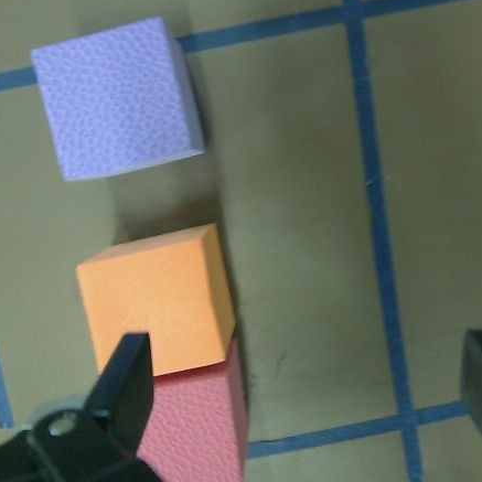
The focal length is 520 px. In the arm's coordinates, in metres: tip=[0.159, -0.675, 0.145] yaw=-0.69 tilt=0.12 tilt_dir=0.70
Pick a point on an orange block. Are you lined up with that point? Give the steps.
Orange block: at (161, 286)
Going straight down, the gripper lands at: (289, 260)
Gap right in the image ≈ -0.061 m
Gap up in the image ≈ 0.000 m
Image right, in the arm's axes = (cos(yaw), sin(yaw)) = (cos(-0.69), sin(-0.69)) = (0.771, -0.637)
Image up, in the arm's axes = (-sin(yaw), cos(yaw)) = (0.637, 0.771)
Move = gap right · image right + gap up · image up = -0.061 · (0.771, -0.637) + 0.000 · (0.637, 0.771) = (-0.047, 0.039) m
Goal = tip + move = (0.159, -0.675) + (-0.047, 0.039) = (0.112, -0.636) m
Distance to move = √((-0.047)² + 0.039²) = 0.061 m
Lined up (within 0.02 m)? 0.061 ≥ 0.02, so no
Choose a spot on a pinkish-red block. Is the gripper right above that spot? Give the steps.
Pinkish-red block: at (195, 440)
Going straight down, the gripper lands at: (289, 260)
Gap right in the image ≈ -0.049 m
Gap up in the image ≈ -0.078 m
Image right, in the arm's axes = (cos(yaw), sin(yaw)) = (cos(-0.69), sin(-0.69)) = (0.771, -0.637)
Image up, in the arm's axes = (-sin(yaw), cos(yaw)) = (0.637, 0.771)
Move = gap right · image right + gap up · image up = -0.049 · (0.771, -0.637) + (-0.078) · (0.637, 0.771) = (-0.087, -0.029) m
Goal = tip + move = (0.159, -0.675) + (-0.087, -0.029) = (0.072, -0.704) m
Distance to move = √((-0.087)² + (-0.029)²) = 0.092 m
Lined up (within 0.02 m)? 0.092 ≥ 0.02, so no
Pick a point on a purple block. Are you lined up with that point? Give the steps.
Purple block: at (114, 85)
Going straight down, the gripper lands at: (289, 260)
Gap right in the image ≈ -0.077 m
Gap up in the image ≈ 0.090 m
Image right, in the arm's axes = (cos(yaw), sin(yaw)) = (cos(-0.69), sin(-0.69)) = (0.771, -0.637)
Image up, in the arm's axes = (-sin(yaw), cos(yaw)) = (0.637, 0.771)
Move = gap right · image right + gap up · image up = -0.077 · (0.771, -0.637) + 0.090 · (0.637, 0.771) = (-0.002, 0.118) m
Goal = tip + move = (0.159, -0.675) + (-0.002, 0.118) = (0.157, -0.557) m
Distance to move = √((-0.002)² + 0.118²) = 0.118 m
Lined up (within 0.02 m)? 0.118 ≥ 0.02, so no
